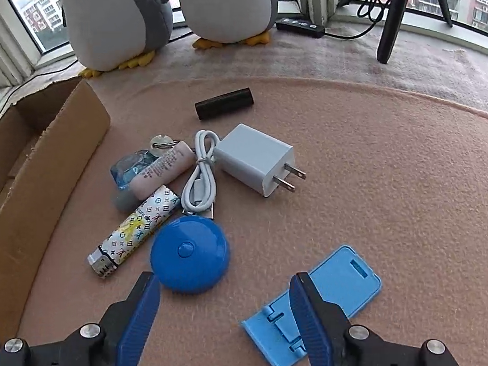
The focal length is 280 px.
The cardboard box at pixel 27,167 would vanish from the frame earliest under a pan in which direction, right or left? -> Right.
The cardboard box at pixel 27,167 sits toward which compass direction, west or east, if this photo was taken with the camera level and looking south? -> East.
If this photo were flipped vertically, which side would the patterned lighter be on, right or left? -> Left.
